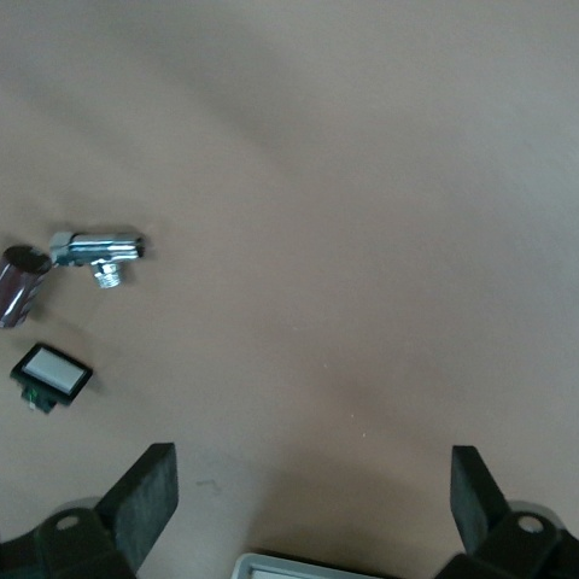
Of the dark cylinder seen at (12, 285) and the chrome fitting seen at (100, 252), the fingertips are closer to the chrome fitting.
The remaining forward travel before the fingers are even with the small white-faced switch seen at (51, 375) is 204 millimeters.
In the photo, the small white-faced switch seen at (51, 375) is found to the left of the gripper.
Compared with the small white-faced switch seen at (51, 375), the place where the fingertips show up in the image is lower.
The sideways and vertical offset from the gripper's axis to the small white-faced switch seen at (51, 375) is 222 millimeters to the left and 20 millimeters down.
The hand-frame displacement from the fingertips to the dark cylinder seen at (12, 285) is 222 millimeters to the left, 54 millimeters up and 166 millimeters forward.
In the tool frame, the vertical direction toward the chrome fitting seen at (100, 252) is up.
